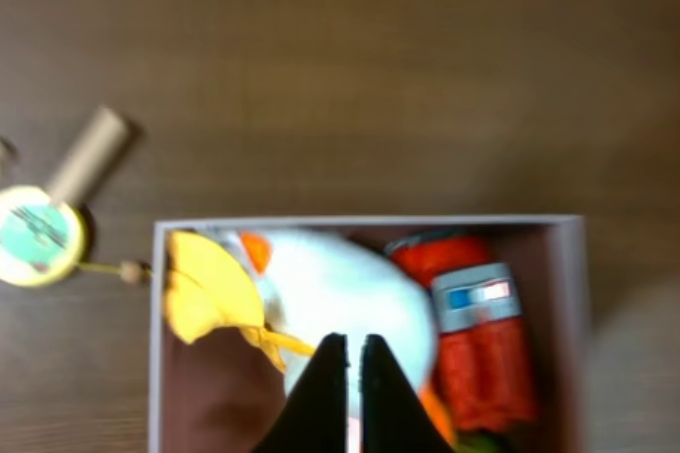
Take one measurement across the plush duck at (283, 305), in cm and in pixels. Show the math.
Physical span ≈ 12.6 cm
Edge pixels: (169, 272), (436, 350)
Span in the image = √((436 - 169)² + (350 - 272)²) = 278 px
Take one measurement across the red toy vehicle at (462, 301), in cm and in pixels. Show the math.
Physical span ≈ 10.2 cm
Edge pixels: (437, 231), (508, 423)
Span in the image = √((508 - 437)² + (423 - 231)²) = 205 px
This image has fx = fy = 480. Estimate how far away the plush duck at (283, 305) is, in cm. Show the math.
Distance from the camera = focal length × physical span / span in the image = 480 × 12.6 / 278 = 21.8 cm
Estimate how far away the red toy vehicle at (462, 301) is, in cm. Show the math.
Distance from the camera = focal length × physical span / span in the image = 480 × 10.2 / 205 = 23.9 cm
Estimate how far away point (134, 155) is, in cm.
27.7
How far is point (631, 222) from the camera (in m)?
0.35
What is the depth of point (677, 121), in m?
0.38
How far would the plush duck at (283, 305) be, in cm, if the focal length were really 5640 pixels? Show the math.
Distance from the camera = focal length × physical span / span in the image = 5640 × 12.6 / 278 = 255.6 cm
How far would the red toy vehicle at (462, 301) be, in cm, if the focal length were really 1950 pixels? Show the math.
Distance from the camera = focal length × physical span / span in the image = 1950 × 10.2 / 205 = 97.0 cm
